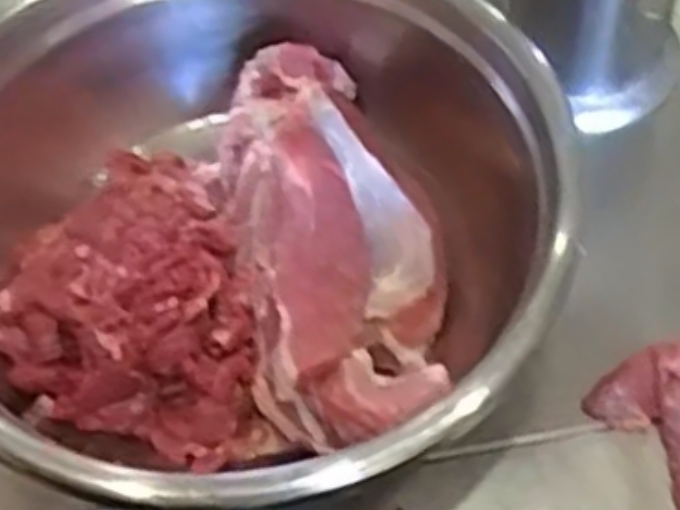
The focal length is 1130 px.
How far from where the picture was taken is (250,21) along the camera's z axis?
22.11 inches

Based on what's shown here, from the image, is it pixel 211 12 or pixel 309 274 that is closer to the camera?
pixel 309 274

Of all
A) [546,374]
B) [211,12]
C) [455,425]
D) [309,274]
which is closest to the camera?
[455,425]

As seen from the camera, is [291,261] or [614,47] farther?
[614,47]

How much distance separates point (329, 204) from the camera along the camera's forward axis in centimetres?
49.4

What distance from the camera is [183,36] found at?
0.560 metres

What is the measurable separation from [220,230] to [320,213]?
61mm

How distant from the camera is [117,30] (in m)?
0.546

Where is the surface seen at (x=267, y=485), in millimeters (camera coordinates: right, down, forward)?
(-25, 82, 407)

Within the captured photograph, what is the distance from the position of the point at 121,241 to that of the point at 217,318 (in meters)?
0.053

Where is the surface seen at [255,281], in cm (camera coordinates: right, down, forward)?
(-3.6, 1.2, 50.5)

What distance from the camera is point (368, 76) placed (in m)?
0.601

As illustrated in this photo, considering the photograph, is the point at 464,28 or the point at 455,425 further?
the point at 464,28

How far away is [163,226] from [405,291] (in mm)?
112

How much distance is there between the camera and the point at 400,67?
1.972 feet

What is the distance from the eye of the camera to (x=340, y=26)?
57.0 cm

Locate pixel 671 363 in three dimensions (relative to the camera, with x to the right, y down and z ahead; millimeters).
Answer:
(159, 52, 528)

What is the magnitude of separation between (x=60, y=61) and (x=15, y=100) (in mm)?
29

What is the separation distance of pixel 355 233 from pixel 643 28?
215mm

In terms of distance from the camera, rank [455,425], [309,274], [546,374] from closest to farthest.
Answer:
[455,425]
[309,274]
[546,374]

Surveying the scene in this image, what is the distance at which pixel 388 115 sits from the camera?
2.041ft

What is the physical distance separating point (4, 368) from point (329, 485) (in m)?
0.177

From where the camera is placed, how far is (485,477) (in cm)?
51.8
